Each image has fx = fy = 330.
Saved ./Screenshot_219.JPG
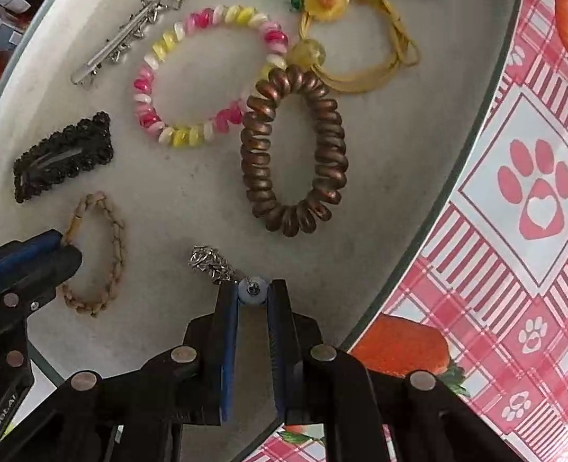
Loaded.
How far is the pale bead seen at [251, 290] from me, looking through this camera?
Around 12.3cm.
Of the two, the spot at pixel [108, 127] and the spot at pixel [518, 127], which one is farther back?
Probably the spot at pixel [108, 127].
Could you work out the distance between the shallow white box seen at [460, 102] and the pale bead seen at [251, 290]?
Looks like 11.4cm.
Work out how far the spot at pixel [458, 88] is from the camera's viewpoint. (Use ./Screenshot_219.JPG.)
Approximately 11.2cm.
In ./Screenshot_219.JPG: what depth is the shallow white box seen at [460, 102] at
The camera is 11.3cm from the shallow white box seen at [460, 102].
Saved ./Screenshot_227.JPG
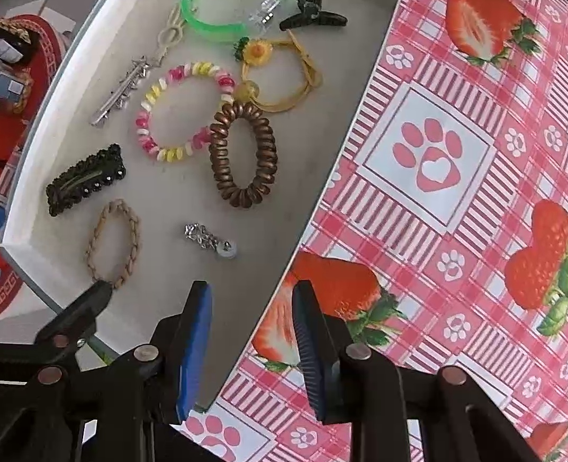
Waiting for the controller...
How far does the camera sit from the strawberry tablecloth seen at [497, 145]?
Somewhere near 17.5cm.
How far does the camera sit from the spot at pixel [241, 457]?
19.9cm.
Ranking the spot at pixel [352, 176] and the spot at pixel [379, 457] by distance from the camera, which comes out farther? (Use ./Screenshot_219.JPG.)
The spot at pixel [352, 176] is farther.
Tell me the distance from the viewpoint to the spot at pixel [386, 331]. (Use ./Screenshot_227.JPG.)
18.8cm, roughly.
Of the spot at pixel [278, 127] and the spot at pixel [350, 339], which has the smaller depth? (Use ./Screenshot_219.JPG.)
The spot at pixel [350, 339] is nearer.
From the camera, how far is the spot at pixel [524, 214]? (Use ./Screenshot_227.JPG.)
17.4cm, roughly.
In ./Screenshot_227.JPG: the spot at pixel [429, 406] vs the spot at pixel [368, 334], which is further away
The spot at pixel [368, 334] is further away.
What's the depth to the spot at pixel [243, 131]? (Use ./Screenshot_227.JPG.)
Maybe 19.0cm.
